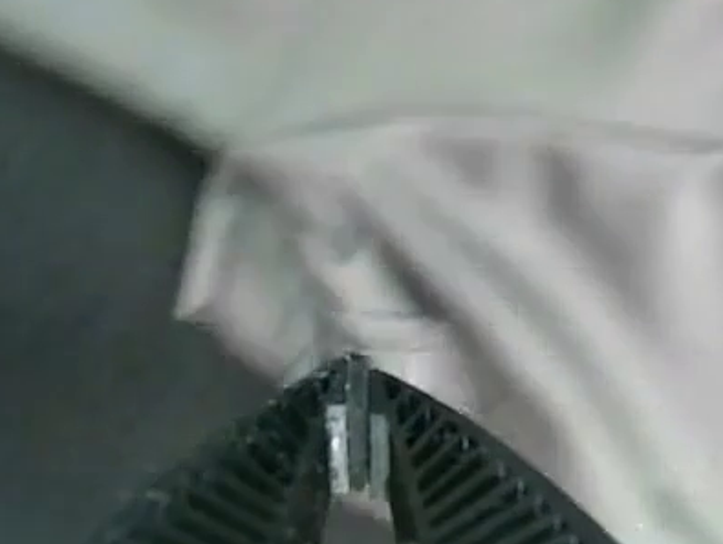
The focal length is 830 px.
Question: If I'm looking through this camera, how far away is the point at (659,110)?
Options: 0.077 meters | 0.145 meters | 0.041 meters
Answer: 0.145 meters

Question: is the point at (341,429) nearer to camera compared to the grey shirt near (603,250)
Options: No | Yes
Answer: Yes

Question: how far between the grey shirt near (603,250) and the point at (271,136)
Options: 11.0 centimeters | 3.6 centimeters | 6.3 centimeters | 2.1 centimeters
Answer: 6.3 centimeters

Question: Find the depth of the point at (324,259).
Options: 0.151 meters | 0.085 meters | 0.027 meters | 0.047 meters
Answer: 0.151 meters

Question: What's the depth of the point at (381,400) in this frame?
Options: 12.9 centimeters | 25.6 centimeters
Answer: 12.9 centimeters

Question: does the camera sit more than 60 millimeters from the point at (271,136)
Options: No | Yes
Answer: Yes

